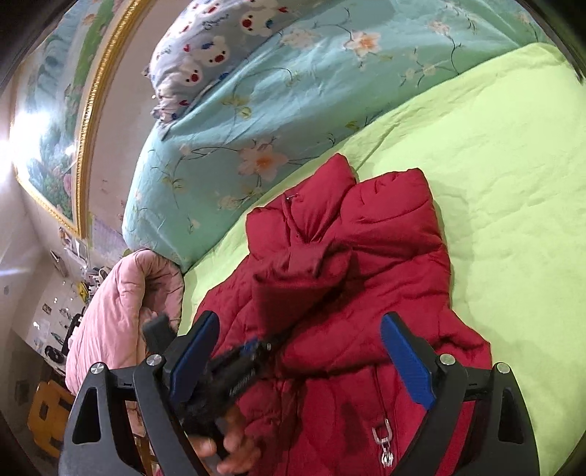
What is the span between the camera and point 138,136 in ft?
2.007

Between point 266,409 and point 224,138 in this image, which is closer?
point 266,409

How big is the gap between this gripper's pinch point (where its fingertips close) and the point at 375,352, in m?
0.093

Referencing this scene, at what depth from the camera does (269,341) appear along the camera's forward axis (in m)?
0.222

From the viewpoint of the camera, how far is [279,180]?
0.491m

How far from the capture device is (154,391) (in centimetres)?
5.2

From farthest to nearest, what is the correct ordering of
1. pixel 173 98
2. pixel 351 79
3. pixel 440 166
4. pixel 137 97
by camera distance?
pixel 137 97 → pixel 173 98 → pixel 351 79 → pixel 440 166

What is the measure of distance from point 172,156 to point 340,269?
1.531 ft

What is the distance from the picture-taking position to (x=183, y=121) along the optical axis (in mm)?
383

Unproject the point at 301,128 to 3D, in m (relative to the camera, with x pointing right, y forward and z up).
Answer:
(0.010, 0.384, 0.230)

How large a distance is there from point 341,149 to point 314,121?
7.5 cm

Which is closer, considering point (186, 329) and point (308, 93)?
point (308, 93)

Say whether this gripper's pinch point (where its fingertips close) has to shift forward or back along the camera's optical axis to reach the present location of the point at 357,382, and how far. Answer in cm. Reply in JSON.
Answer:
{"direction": "forward", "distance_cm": 4.4}

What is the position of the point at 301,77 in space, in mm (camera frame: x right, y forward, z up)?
(9, 317, 308)

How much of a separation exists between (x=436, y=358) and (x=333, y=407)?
0.540 feet

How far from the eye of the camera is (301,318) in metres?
0.230

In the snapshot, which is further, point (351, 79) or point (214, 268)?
point (214, 268)

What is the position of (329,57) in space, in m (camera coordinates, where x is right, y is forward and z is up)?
(0.057, 0.287, 0.340)

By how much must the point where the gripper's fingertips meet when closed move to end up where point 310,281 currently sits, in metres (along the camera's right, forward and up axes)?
(0.012, 0.075, 0.008)

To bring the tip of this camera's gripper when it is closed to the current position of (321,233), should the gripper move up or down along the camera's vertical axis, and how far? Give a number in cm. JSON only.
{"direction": "up", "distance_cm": 6.2}

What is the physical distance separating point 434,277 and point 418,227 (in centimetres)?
4.9

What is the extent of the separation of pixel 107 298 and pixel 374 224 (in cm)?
86.6

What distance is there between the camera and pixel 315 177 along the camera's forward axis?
362mm

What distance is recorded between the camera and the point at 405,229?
193mm

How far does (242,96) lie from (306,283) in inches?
14.76

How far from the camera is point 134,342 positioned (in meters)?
0.550

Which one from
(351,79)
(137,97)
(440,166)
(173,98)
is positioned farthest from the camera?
(137,97)
